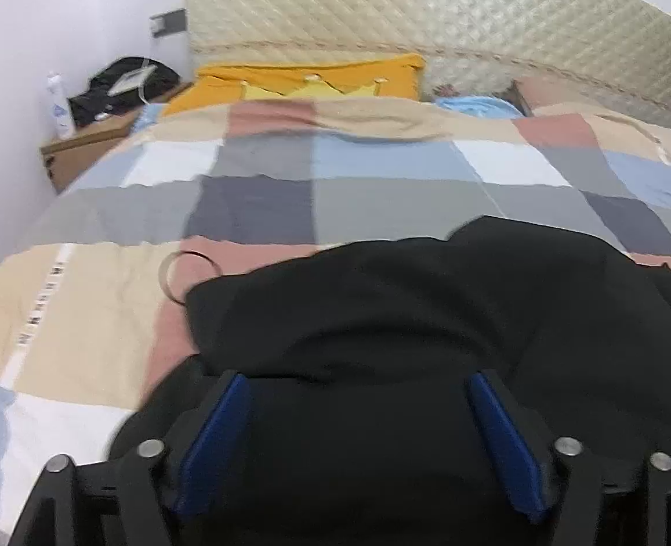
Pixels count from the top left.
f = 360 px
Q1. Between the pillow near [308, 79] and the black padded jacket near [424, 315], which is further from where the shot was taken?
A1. pillow

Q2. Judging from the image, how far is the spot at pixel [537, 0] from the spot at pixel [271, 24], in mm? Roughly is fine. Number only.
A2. 767

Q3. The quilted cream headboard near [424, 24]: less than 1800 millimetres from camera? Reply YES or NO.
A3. YES.

